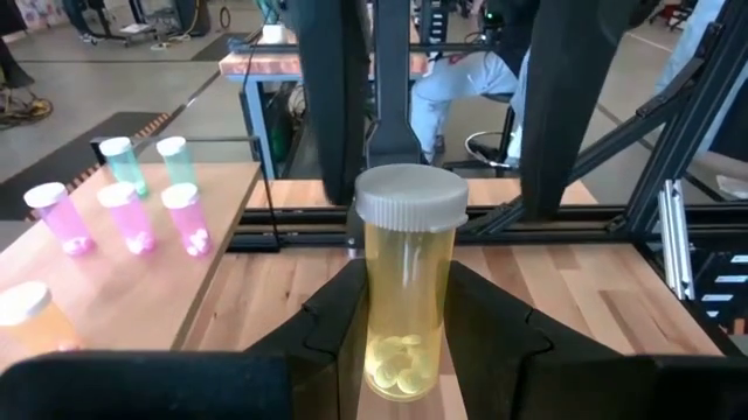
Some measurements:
In the camera's view, which way would the pink bottle seen at (48,198) need to slide to line up with the blue bottle seen at (172,146): left or right?

right

Which direction, right or left, in the image should the blue bottle seen at (172,146) be carried to place it onto the pink bottle seen at (48,198)?

left

